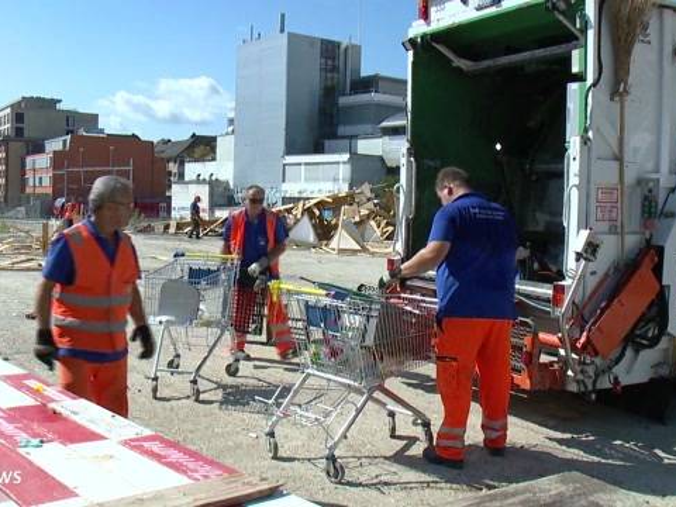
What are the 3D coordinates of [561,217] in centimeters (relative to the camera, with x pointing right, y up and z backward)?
(217, 35, -782)

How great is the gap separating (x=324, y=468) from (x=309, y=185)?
181ft

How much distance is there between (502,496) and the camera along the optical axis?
2.92m

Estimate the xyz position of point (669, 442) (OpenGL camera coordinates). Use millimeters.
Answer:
(2392, -1366, -5801)

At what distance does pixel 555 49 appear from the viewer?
22.0 feet

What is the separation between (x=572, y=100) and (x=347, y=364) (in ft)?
7.91

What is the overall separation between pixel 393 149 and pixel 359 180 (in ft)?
11.3

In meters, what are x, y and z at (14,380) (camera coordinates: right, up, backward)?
(-1.58, -0.62, -3.93)

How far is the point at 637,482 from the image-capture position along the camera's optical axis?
5003mm

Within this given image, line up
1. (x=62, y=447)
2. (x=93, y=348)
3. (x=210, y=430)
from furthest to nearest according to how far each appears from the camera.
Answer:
(x=210, y=430) → (x=93, y=348) → (x=62, y=447)

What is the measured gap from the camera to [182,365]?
7.89 m

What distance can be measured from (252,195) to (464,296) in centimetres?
341

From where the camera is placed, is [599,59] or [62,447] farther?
[599,59]

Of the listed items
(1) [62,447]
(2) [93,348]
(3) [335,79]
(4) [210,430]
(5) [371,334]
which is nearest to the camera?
(1) [62,447]

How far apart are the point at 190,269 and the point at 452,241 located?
2.67 m

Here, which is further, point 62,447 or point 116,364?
point 116,364

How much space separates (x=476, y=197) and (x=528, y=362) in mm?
1275

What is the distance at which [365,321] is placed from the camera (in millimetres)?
4880

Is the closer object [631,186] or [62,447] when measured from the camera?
[62,447]

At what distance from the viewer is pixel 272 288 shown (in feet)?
17.9

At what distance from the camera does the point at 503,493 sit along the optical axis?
2946mm

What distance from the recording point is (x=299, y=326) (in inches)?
208

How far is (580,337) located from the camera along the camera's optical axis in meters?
5.55
